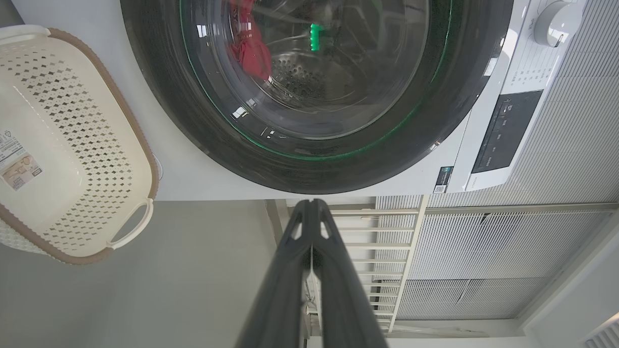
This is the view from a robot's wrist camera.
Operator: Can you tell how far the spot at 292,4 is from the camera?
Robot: Roughly 0.370 meters.
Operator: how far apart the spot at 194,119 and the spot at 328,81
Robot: Roughly 0.228 meters.
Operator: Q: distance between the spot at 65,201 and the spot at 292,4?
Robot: Roughly 0.511 meters.
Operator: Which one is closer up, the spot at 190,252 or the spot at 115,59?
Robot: The spot at 115,59.
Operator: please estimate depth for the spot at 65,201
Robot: Roughly 0.415 meters.
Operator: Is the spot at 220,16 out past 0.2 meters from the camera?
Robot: Yes.
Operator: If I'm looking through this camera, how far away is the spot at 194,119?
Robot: Roughly 0.370 meters.
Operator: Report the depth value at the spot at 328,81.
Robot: Roughly 0.425 meters.
